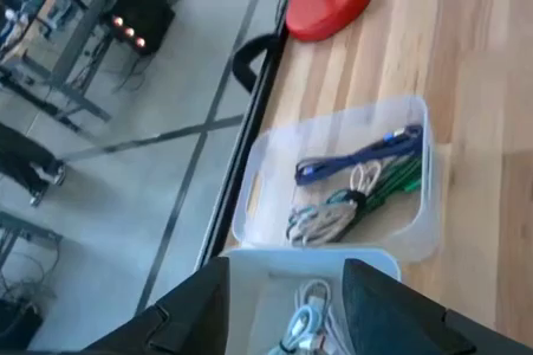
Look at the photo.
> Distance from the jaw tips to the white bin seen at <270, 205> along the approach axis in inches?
15.1
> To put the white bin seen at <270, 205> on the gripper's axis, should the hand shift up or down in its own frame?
down
